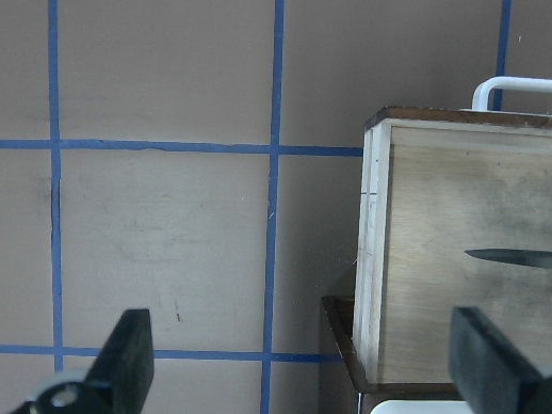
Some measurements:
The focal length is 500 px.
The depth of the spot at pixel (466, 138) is 40.5 centimetres.
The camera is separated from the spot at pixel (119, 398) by 11.4 centimetres.
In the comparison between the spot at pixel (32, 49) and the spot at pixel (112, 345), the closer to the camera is the spot at pixel (112, 345).
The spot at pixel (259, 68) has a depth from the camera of 53.0 centimetres.
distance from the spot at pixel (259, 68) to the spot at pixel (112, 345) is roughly 44.8 centimetres
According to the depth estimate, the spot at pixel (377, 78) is 53.4 centimetres from the camera.
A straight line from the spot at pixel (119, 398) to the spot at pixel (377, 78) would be 48.0 centimetres long.
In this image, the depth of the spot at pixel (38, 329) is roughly 56.3 centimetres.
